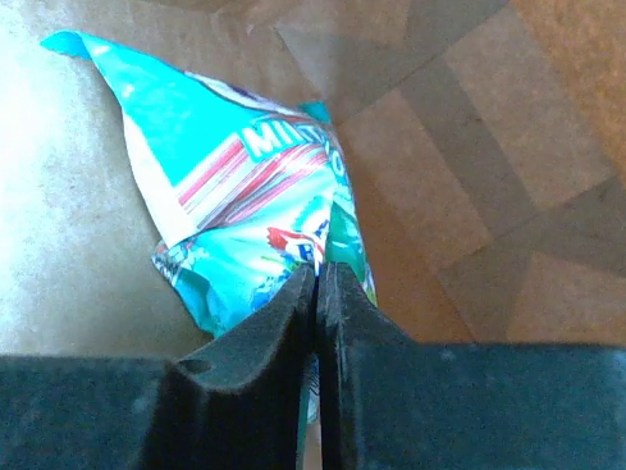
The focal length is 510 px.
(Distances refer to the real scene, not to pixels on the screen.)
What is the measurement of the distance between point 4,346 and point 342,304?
9.9 centimetres

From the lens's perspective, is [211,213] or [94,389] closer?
[94,389]

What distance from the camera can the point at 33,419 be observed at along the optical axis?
32 millimetres

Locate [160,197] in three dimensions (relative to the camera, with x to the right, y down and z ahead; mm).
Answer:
(-53, -13, 180)

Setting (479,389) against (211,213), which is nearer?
(479,389)

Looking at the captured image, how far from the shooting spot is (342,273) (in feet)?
0.429

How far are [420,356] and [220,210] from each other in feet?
0.487

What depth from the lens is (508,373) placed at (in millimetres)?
33

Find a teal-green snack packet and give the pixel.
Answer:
(246, 204)

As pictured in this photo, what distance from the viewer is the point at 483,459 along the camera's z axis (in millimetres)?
30

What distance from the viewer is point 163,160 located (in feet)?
0.593

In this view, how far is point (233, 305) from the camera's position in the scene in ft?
0.552

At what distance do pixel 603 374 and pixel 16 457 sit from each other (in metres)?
0.037

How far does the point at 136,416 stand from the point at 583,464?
28 millimetres

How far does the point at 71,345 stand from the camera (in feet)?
0.520

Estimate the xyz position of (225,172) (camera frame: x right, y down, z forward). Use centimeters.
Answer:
(-3.1, -2.2, 18.0)

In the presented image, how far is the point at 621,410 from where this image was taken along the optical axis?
0.102 ft
